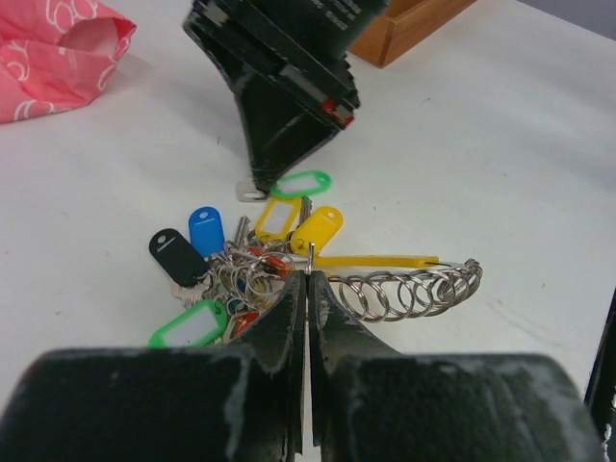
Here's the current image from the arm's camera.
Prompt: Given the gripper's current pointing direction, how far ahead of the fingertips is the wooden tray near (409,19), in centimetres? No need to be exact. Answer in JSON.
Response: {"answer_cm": 32}

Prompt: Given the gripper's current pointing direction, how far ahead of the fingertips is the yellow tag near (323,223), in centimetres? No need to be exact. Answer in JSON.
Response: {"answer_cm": 9}

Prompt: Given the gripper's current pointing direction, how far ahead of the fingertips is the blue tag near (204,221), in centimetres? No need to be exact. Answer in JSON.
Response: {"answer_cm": 8}

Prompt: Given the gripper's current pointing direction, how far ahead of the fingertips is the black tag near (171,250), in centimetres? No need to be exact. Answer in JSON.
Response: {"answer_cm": 6}

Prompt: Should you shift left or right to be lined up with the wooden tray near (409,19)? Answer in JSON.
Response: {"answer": "right"}

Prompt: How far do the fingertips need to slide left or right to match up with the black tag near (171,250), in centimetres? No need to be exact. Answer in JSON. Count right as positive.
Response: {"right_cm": -9}

